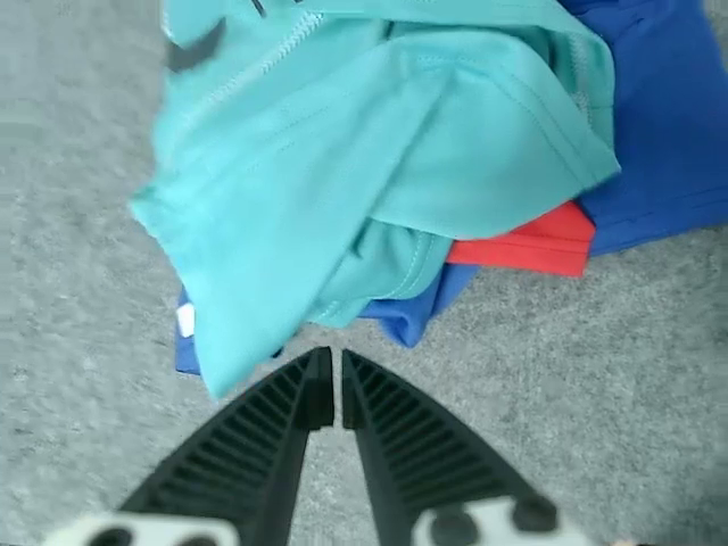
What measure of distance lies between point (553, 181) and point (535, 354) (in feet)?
0.30

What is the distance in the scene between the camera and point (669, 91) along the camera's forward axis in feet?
0.75

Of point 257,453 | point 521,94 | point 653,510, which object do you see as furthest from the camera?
point 653,510

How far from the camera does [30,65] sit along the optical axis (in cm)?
32.9

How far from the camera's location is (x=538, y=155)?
0.678 ft

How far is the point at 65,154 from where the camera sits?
32.6 centimetres

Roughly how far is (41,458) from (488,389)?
30.2 centimetres

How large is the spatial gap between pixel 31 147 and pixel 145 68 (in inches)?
3.84

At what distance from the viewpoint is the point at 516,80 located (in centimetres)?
19.4

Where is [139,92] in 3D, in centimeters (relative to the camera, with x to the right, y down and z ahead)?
(-13.4, -10.9, 31.0)

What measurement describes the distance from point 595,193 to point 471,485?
194 mm

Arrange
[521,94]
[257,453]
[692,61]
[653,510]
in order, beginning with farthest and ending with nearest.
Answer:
[653,510] → [692,61] → [521,94] → [257,453]

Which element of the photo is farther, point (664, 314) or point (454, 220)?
point (664, 314)

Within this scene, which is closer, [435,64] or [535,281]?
[435,64]

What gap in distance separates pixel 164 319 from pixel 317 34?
19.7 cm

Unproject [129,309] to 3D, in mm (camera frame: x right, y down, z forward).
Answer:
(-146, 22, 322)

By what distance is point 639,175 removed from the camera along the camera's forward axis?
0.23m

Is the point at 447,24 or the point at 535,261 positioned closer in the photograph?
the point at 447,24

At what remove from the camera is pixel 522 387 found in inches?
10.32

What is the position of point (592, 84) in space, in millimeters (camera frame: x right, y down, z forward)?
(99, -81, 221)

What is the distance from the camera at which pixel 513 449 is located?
0.872 feet

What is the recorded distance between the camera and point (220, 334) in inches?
8.44

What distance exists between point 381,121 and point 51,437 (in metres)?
0.31
